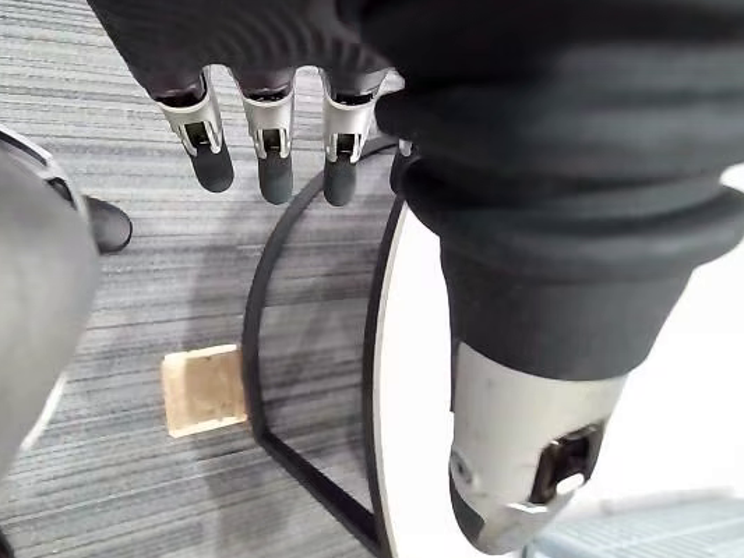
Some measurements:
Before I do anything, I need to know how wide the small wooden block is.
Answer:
0.10 m
